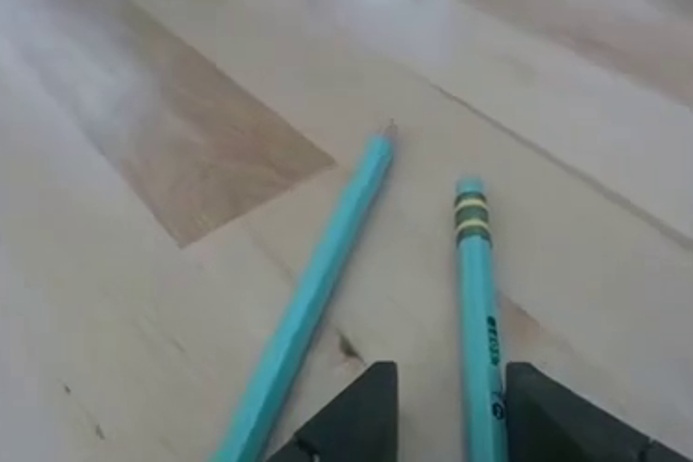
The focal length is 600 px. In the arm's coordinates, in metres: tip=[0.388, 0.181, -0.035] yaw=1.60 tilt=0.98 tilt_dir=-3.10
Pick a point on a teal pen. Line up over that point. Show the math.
Teal pen: pixel (279, 374)
Spot straight below the gripper: (455, 385)
Error right in the image ≈ -0.029 m
Error up in the image ≈ -0.004 m
Image right, in the arm's axes = (cos(yaw), sin(yaw)) = (cos(1.60), sin(1.60)) = (-0.029, 1.000)
Image up, in the arm's axes = (-sin(yaw), cos(yaw)) = (-1.000, -0.029)
Move = error right · image right + error up · image up = -0.029 · (-0.029, 1.000) + (-0.004) · (-1.000, -0.029) = (0.005, -0.029) m
Target = tip + move = (0.388, 0.181) + (0.005, -0.029) = (0.393, 0.152) m
Distance to move = √(0.005² + (-0.029)²) = 0.029 m
Lined up already (within 0.02 m)? 0.029 ≥ 0.02, so no
